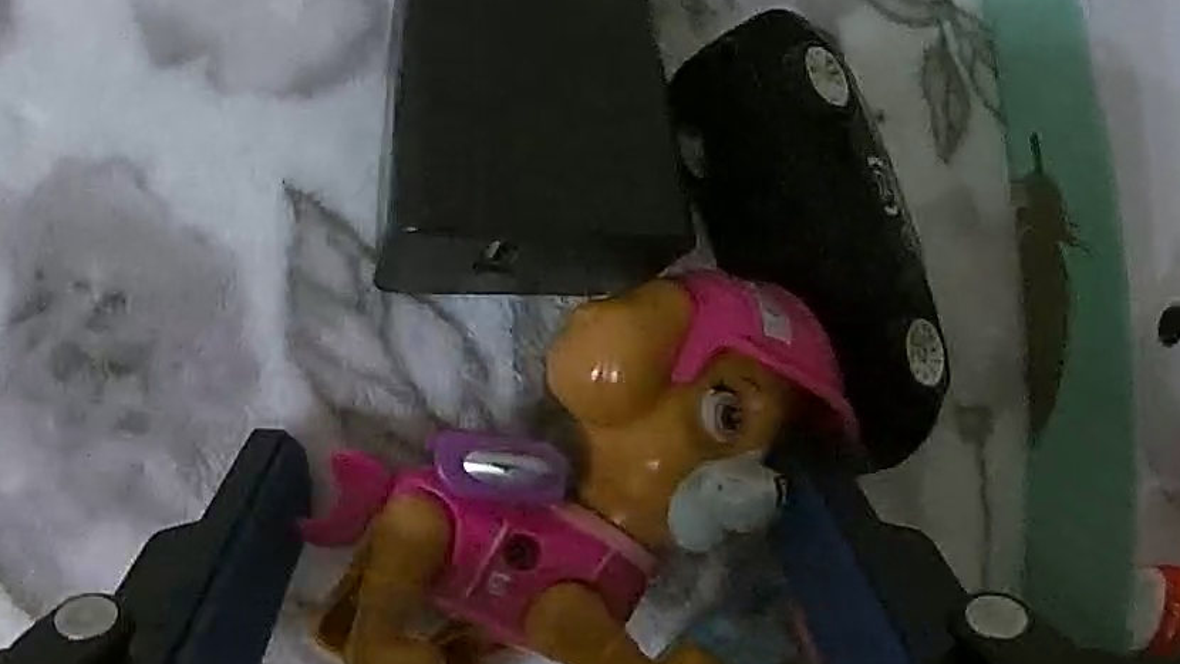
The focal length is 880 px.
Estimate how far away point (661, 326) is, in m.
0.110
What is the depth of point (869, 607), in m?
0.080
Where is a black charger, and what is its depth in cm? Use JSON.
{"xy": [522, 114], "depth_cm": 11.6}
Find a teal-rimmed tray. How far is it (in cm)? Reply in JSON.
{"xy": [1048, 242], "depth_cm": 15.6}
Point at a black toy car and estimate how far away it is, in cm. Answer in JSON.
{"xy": [821, 213], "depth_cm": 12.3}
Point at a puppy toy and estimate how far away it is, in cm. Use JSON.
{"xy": [522, 555], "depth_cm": 10.5}
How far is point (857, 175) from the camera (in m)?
0.123
